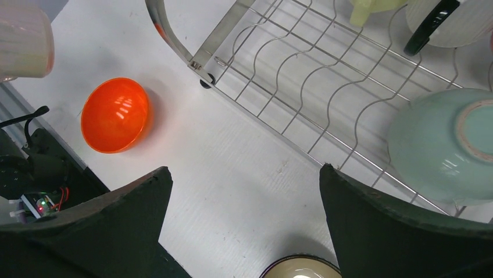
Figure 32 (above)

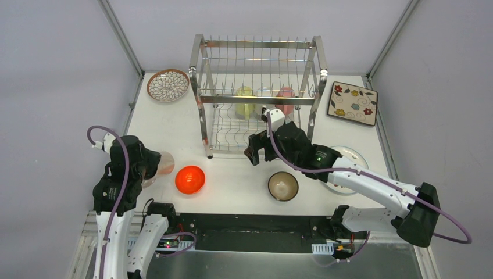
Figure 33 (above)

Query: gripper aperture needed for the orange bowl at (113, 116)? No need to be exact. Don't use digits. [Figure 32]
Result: one hundred twelve millimetres
